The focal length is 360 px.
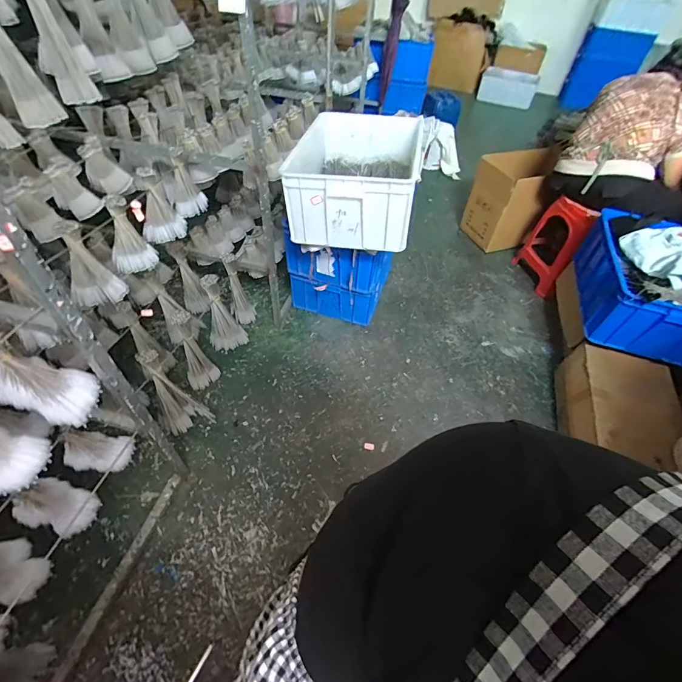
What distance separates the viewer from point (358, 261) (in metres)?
1.377

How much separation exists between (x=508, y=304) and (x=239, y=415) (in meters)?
1.434

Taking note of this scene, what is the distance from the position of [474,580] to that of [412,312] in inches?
64.44

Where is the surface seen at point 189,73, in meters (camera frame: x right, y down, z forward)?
(-0.677, -1.191, 1.597)

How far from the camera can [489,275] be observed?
6.506 ft

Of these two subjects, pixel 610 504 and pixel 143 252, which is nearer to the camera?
pixel 610 504

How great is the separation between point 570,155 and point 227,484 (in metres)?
1.911

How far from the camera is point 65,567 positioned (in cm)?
100.3

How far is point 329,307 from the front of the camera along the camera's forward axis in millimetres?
1653

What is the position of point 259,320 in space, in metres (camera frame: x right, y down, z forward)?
(-0.376, -0.097, 1.664)

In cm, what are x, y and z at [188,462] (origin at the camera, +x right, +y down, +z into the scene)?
(-52.5, 41.6, 123.3)

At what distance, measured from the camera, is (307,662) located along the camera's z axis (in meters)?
0.246

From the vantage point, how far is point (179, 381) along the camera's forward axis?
1424 mm

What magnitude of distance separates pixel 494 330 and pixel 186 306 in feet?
4.686

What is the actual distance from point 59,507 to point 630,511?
1194 millimetres

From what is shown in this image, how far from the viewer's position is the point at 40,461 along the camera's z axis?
2.195 feet

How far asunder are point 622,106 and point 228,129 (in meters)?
1.472

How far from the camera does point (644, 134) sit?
1.318m

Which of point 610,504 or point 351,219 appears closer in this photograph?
point 610,504

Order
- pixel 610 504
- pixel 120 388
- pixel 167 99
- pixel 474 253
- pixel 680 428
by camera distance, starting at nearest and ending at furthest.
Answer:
pixel 610 504 → pixel 120 388 → pixel 680 428 → pixel 167 99 → pixel 474 253

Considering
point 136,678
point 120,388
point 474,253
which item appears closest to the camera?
point 120,388

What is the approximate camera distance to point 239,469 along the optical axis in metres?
1.234
